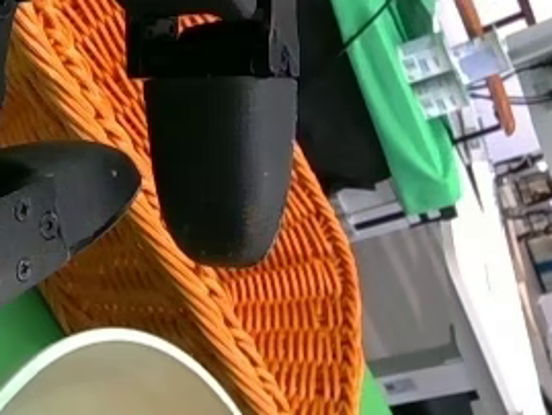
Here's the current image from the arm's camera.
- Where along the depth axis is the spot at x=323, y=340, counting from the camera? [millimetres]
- 478 mm
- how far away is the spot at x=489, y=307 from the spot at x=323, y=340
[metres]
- 0.950 m
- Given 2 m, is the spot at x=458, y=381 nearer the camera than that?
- yes
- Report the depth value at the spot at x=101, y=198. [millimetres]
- 152 mm
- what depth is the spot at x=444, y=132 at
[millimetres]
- 1111 mm
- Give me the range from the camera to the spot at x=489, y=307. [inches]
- 54.0 in
